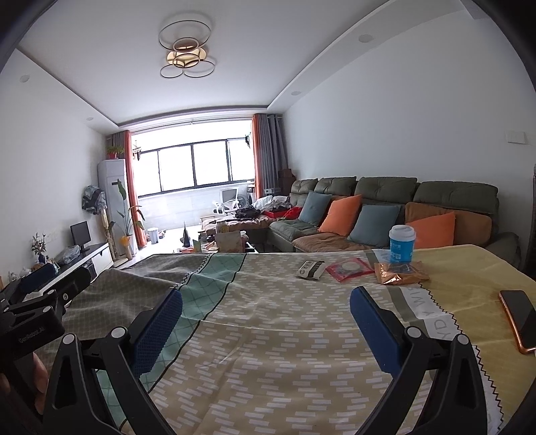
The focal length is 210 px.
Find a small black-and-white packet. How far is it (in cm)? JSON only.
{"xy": [311, 269], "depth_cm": 37.2}
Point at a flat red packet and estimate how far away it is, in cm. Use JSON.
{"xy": [348, 267], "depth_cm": 37.0}
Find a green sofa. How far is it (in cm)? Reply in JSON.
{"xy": [385, 197], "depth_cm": 147.9}
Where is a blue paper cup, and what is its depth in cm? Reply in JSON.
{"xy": [402, 244], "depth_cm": 33.7}
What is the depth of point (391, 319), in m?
0.073
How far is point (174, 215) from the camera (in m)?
4.544
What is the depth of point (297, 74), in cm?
219.3
